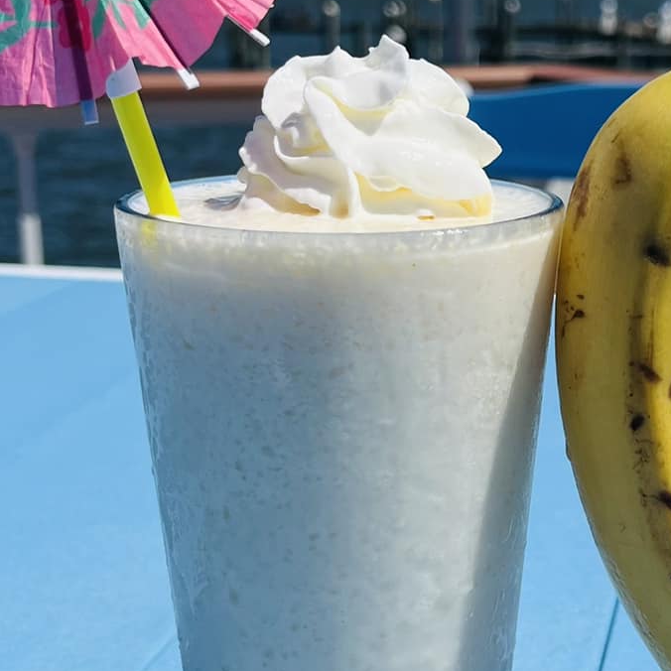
### What's the grasp width for the yellow bending straw near x=144, y=155? Roughly is fine. Tell me briefly.
About 5 mm.

### Based on this photo, what's the distance between the yellow bending straw near x=144, y=155 and the frozen banana drink near x=347, y=486? Roughly is fine. Answer in a sentence.
My estimate is 79 mm.

